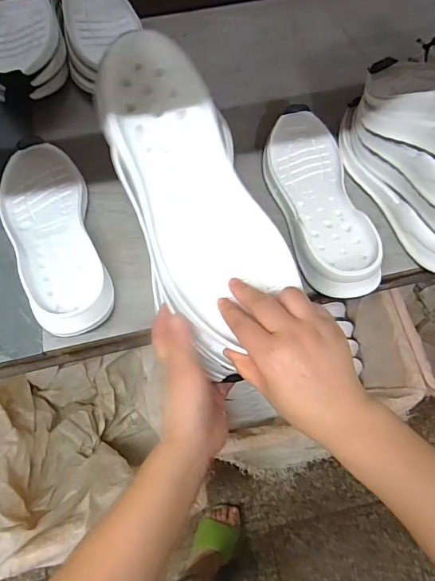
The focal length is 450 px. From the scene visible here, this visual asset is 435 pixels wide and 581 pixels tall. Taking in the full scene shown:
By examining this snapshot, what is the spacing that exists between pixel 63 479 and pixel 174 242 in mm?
848

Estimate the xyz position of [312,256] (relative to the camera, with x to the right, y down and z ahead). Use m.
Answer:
(0.108, -0.039, 0.508)

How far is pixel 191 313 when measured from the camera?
0.39 metres

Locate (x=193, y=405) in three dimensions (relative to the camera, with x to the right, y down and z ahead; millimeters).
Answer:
(-20, 98, 380)

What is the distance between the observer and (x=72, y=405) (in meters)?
1.19

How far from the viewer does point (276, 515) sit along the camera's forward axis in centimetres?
125.6

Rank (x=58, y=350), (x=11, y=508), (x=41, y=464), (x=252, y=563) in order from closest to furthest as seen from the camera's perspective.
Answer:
1. (x=58, y=350)
2. (x=11, y=508)
3. (x=41, y=464)
4. (x=252, y=563)

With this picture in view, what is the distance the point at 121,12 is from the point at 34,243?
40.7 cm

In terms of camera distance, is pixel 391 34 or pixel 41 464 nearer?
pixel 391 34

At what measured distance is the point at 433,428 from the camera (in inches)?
54.20

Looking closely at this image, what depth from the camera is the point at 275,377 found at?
0.33m

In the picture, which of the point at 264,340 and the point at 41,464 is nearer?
the point at 264,340

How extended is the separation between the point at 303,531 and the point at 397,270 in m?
0.97

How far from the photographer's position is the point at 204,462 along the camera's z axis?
0.37 metres

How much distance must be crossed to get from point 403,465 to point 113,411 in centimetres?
94.5

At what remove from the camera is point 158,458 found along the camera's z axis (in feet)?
1.22

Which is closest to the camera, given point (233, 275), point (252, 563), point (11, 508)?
point (233, 275)

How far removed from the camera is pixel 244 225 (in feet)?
1.30

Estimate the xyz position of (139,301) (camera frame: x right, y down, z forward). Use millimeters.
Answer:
(-94, 13, 538)

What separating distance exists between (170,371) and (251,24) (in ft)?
2.40

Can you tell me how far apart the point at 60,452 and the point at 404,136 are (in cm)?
98.6

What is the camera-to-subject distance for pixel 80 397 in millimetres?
1199
